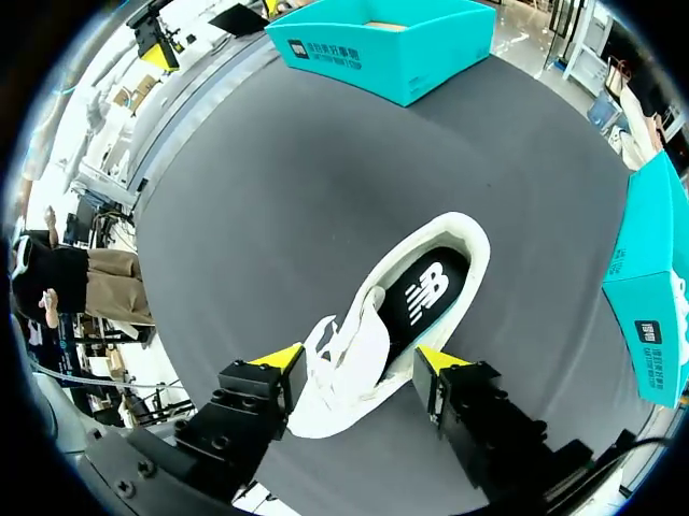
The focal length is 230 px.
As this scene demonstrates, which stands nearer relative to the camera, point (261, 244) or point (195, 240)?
point (261, 244)

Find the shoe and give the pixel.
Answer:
(458,242)

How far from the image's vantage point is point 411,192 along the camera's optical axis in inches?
10.34

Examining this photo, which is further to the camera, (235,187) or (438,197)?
(235,187)

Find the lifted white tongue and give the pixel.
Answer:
(350, 356)

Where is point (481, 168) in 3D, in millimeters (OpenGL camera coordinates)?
(158, 127, -248)

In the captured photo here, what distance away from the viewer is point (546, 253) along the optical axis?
215mm

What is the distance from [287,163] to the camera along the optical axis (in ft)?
1.02

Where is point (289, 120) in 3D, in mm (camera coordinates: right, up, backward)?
(-129, 257, -330)

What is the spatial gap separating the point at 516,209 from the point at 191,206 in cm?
56.3

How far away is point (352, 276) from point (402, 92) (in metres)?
0.27

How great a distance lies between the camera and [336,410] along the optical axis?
0.17m

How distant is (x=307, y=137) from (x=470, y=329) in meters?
0.36

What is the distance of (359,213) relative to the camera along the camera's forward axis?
27.3 cm

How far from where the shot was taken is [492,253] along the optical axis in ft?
0.76

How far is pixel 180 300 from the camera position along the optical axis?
326 mm

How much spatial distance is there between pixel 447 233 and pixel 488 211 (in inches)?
4.89

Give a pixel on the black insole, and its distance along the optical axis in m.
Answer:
[425,296], 0.204 m

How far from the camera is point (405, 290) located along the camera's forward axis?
0.21m

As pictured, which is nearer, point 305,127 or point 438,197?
point 438,197
